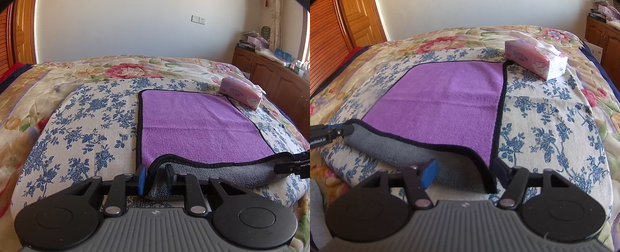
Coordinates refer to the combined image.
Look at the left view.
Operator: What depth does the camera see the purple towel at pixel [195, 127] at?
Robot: The purple towel at pixel [195, 127] sits about 27.7 cm away.
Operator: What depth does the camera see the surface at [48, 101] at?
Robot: The surface at [48, 101] sits about 36.2 cm away.
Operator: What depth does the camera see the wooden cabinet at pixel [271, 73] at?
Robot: The wooden cabinet at pixel [271, 73] sits about 98.8 cm away.
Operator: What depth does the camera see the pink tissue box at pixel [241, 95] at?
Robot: The pink tissue box at pixel [241, 95] sits about 41.6 cm away.
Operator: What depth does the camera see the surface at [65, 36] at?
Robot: The surface at [65, 36] sits about 110.7 cm away.
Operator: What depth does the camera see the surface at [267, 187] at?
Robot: The surface at [267, 187] sits about 17.7 cm away.
